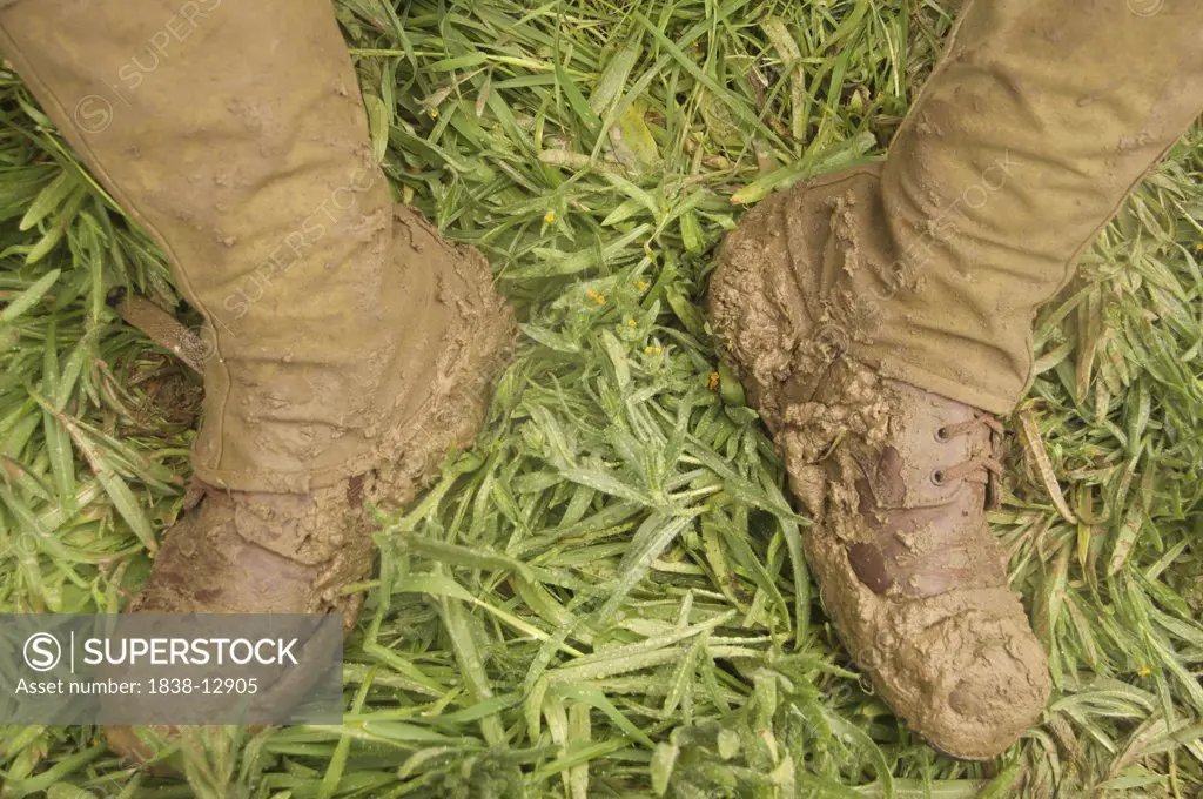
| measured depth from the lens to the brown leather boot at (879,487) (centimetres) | 57.2 |
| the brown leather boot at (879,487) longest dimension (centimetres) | 29.7 |
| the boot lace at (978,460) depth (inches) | 22.8 |
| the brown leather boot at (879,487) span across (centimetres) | 10.3 |
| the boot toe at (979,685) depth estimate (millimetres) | 553 |
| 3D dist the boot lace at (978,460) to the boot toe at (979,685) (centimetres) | 11.0 |
